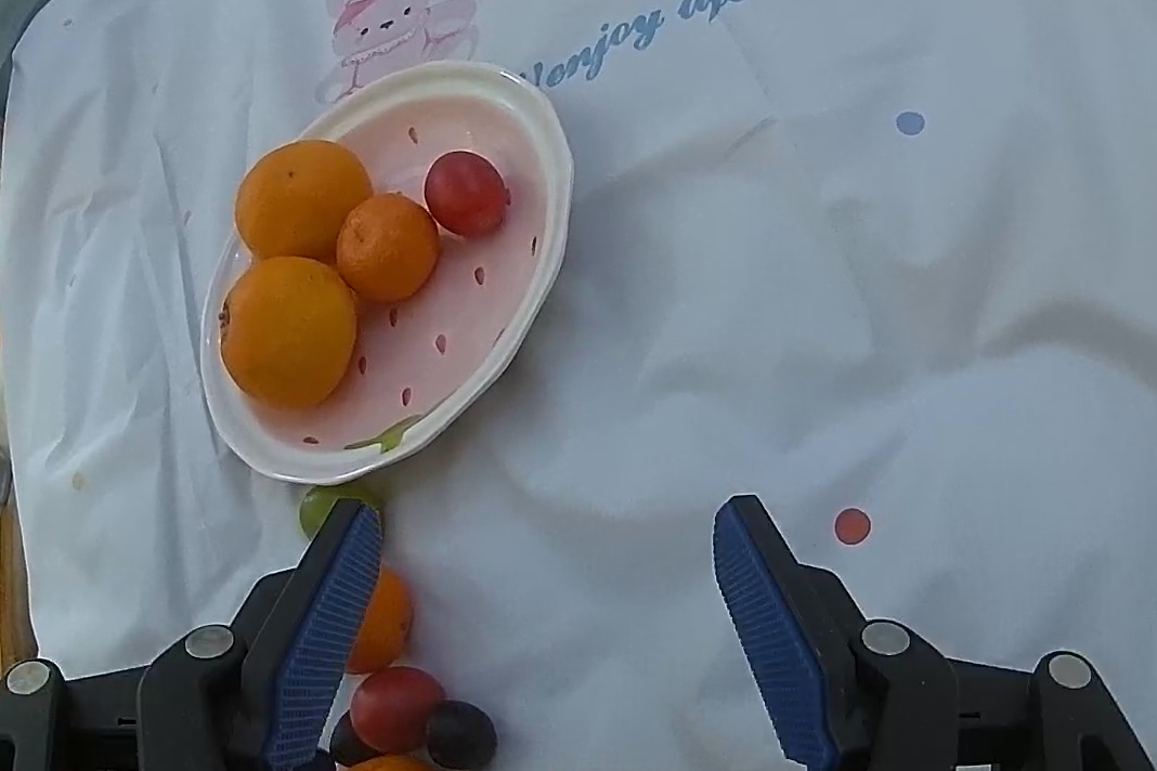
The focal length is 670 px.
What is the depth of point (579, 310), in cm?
23.2
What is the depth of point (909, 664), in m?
0.068
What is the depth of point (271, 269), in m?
0.251
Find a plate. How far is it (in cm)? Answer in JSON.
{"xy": [425, 360], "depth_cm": 26.4}
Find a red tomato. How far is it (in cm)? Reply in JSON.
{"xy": [462, 188], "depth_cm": 25.9}
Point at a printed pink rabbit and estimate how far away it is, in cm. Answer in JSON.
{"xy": [389, 23], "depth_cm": 35.3}
